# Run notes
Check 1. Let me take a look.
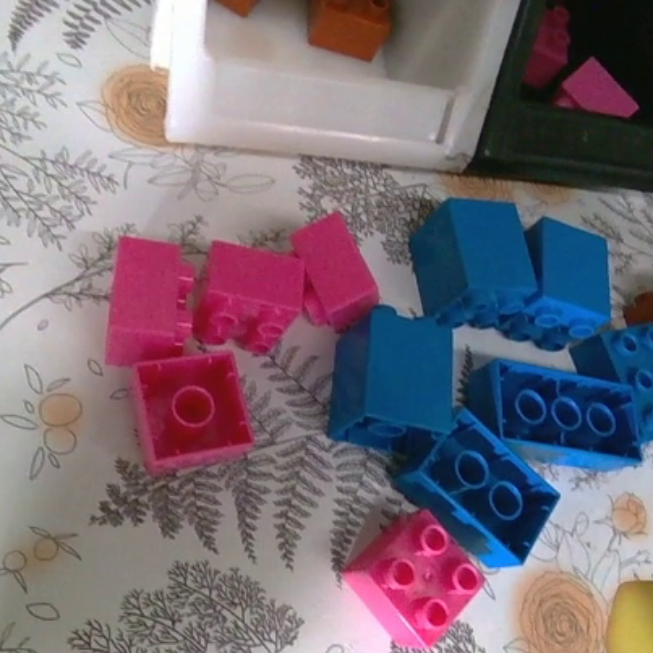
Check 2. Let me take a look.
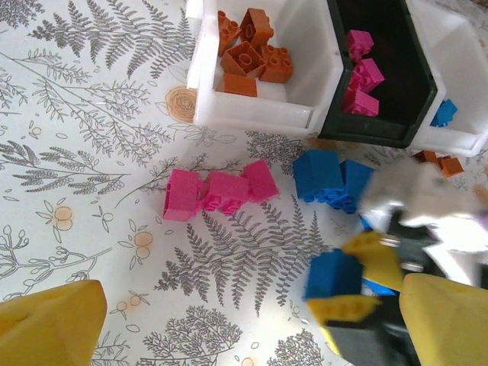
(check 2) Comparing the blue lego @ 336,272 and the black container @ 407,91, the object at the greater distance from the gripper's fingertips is the black container.
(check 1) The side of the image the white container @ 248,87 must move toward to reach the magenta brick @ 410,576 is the right.
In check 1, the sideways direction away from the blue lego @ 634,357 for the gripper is left.
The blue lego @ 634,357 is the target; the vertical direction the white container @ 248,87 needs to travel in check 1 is down.
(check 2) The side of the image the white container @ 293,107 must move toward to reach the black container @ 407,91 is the right.
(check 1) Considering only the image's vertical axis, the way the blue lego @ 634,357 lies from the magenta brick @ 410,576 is up.
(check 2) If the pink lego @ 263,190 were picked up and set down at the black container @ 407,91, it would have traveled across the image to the right.
